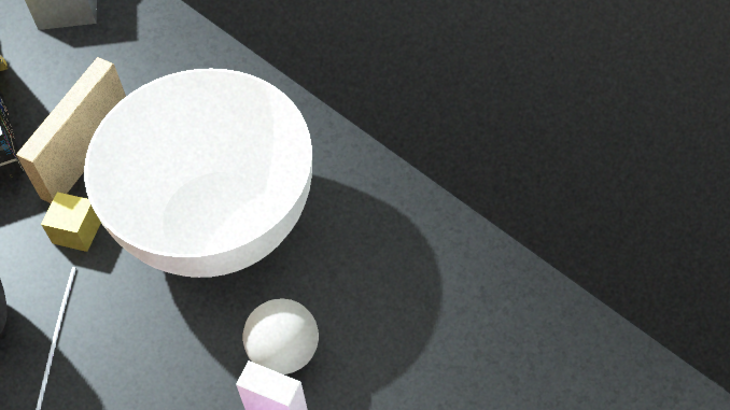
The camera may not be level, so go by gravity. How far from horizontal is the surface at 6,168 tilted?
about 90 deg
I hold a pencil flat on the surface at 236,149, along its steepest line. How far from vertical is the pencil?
about 37 deg
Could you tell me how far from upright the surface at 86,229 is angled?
about 0 deg
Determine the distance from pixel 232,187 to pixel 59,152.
about 0.14 m
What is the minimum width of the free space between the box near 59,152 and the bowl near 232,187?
about 0.05 m
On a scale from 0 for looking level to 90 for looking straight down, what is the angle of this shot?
about 58 deg
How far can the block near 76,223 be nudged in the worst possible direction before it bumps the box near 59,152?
about 0.01 m
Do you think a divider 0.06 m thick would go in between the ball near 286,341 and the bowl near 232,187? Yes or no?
no
